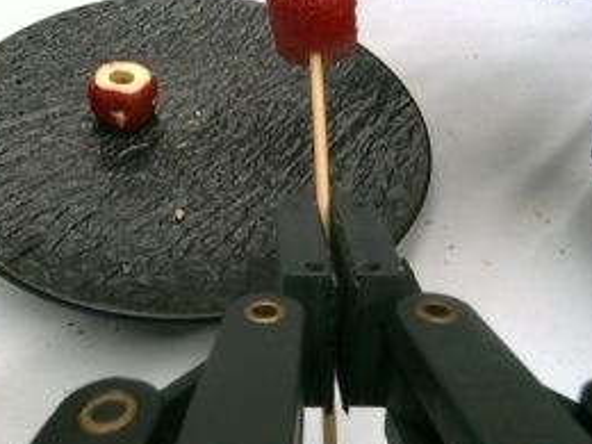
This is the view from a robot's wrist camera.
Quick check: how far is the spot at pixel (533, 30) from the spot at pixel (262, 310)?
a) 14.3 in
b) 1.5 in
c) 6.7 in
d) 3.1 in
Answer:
a
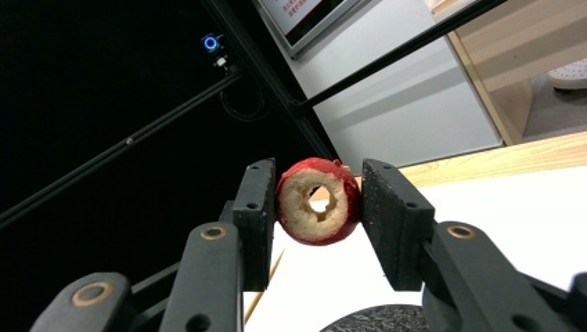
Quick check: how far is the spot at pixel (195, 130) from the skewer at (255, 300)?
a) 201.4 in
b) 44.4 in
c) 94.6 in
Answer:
b
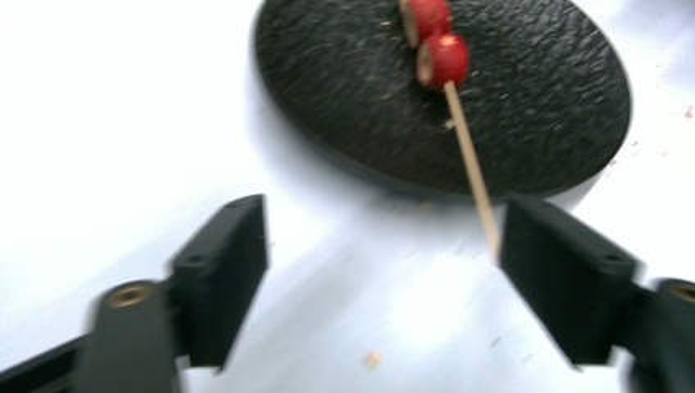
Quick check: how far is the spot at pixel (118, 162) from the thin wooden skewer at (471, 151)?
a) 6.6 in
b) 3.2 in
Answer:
a
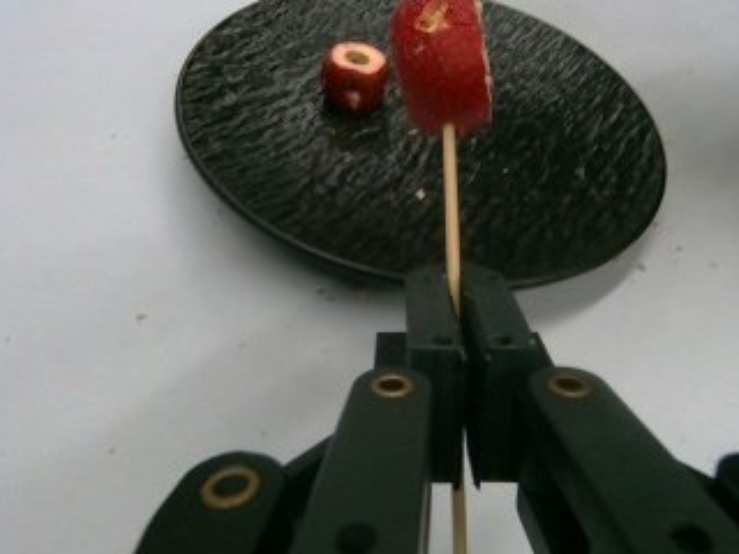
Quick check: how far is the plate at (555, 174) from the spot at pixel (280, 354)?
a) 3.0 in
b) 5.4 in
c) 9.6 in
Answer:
b
